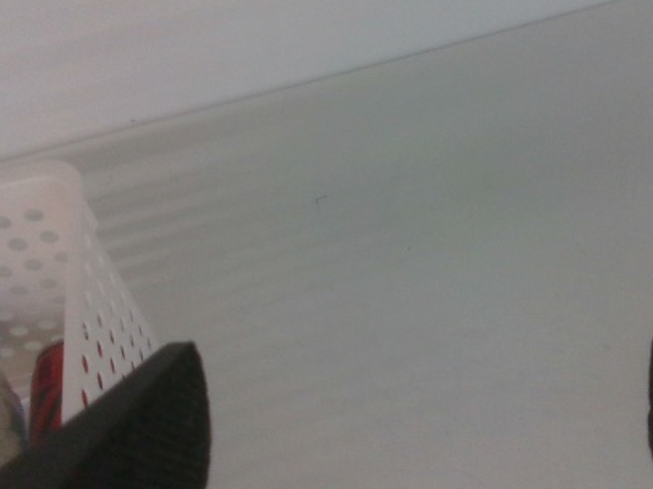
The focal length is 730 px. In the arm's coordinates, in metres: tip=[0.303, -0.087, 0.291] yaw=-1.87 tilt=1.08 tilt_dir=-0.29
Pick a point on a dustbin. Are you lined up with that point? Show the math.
Dustbin: pixel (101, 311)
Spot straight below the gripper: below the image
Gap right in the image ≈ -0.147 m
Gap up in the image ≈ 0.121 m
Image right, in the arm's axes = (cos(yaw), sin(yaw)) = (cos(-1.87), sin(-1.87)) = (-0.295, -0.956)
Image up, in the arm's axes = (-sin(yaw), cos(yaw)) = (0.956, -0.295)
Move = gap right × image right + gap up × image up = -0.147 × (-0.295, -0.956) + 0.121 × (0.956, -0.295) = (0.159, 0.105) m
New position = tip + move = (0.303, -0.087) + (0.159, 0.105) = (0.462, 0.018) m
Length of the move = √(0.159² + 0.105²) = 0.191 m
Lined up (within 0.02 m)? 0.191 ≥ 0.02, so no
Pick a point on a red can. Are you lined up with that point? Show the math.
Red can: pixel (47, 383)
Spot straight below the gripper: below the image
Gap right in the image ≈ -0.189 m
Gap up in the image ≈ 0.112 m
Image right, in the arm's axes = (cos(yaw), sin(yaw)) = (cos(-1.87), sin(-1.87)) = (-0.295, -0.956)
Image up, in the arm's axes = (-sin(yaw), cos(yaw)) = (0.956, -0.295)
Move = gap right × image right + gap up × image up = -0.189 × (-0.295, -0.956) + 0.112 × (0.956, -0.295) = (0.163, 0.148) m
New position = tip + move = (0.303, -0.087) + (0.163, 0.148) = (0.466, 0.061) m
Length of the move = √(0.163² + 0.148²) = 0.220 m
Lined up (within 0.02 m)? 0.220 ≥ 0.02, so no
